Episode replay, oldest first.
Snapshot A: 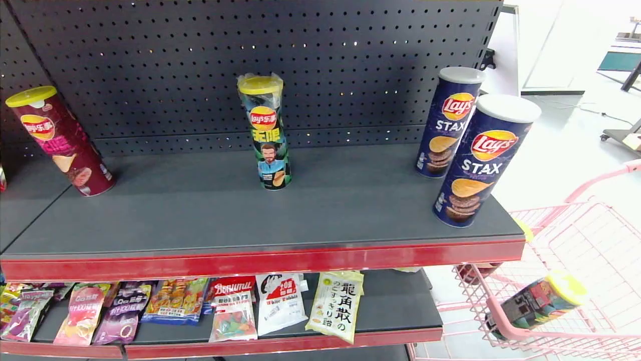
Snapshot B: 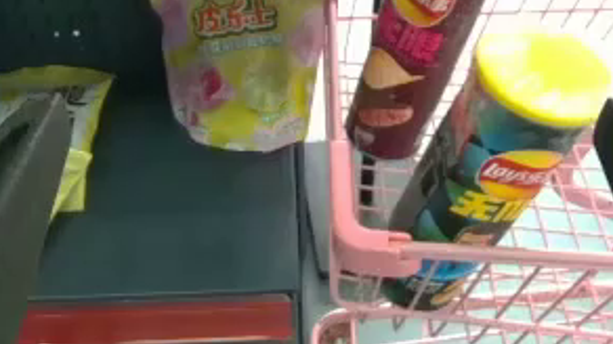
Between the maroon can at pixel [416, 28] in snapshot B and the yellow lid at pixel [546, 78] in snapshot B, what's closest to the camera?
yellow lid

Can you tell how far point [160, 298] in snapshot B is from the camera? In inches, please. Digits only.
23.6

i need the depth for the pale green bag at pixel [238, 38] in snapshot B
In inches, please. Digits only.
25.2

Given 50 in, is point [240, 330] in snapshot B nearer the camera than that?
Yes.

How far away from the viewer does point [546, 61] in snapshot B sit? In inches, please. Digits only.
13.2

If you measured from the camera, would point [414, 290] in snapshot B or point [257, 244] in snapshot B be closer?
point [414, 290] in snapshot B

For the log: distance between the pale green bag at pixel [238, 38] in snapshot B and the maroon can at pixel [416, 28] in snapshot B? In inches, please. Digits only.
8.9

